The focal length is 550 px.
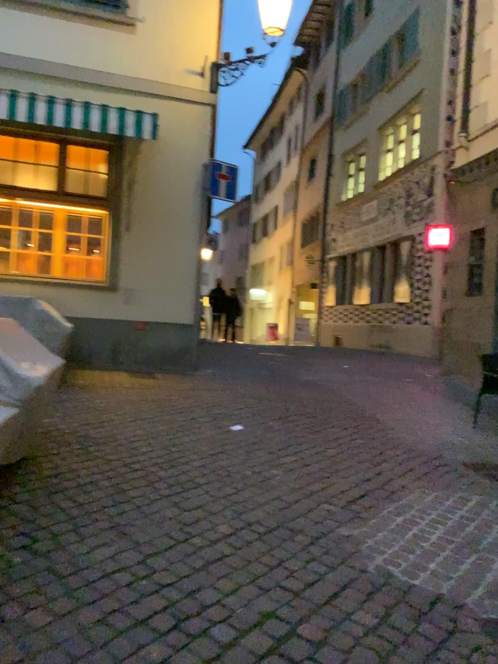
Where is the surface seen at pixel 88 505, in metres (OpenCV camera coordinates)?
(-0.88, 0.99, 3.04)

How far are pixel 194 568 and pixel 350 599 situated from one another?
704 millimetres

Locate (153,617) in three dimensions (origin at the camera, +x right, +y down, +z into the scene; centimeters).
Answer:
(-37, 113, 213)

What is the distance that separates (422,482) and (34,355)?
9.39 feet

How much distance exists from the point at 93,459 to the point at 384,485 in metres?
2.03

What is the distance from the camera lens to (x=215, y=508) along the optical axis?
3.20 metres

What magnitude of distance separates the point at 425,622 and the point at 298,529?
0.90 meters

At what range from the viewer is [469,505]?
3.68 meters

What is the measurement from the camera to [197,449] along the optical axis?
427cm

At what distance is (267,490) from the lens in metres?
3.58

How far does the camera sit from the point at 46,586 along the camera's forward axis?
2.25 meters

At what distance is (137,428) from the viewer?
461 cm

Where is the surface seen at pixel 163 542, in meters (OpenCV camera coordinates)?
(-0.42, 1.07, 2.73)

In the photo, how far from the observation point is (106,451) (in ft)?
12.9

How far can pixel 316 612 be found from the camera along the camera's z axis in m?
2.28

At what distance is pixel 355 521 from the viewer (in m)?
3.23
